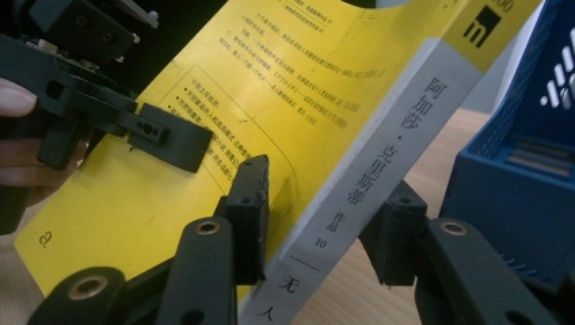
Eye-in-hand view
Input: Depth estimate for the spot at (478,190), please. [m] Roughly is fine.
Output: 0.21 m or so.
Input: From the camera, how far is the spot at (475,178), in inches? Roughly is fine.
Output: Looks like 8 in.
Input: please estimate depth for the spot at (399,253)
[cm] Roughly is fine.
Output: Its depth is about 8 cm.
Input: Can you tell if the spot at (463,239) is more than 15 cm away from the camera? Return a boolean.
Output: False
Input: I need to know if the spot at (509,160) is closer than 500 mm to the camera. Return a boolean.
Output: True
